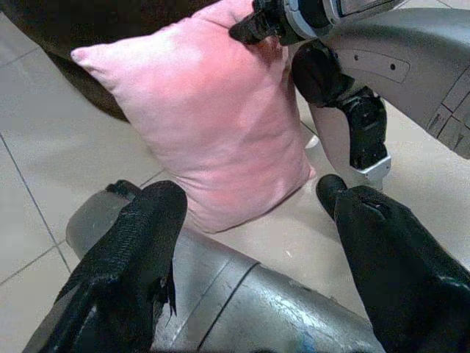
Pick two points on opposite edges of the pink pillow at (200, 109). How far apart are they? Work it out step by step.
Actual span ~ 23.8 cm
Opposite edges: (149, 146), (286, 50)
Apparent span = sqrt((286 - 149)**2 + (146 - 50)**2) = 167 px
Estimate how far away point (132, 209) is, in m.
0.08
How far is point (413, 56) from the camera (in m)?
0.25
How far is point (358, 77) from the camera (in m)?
0.33
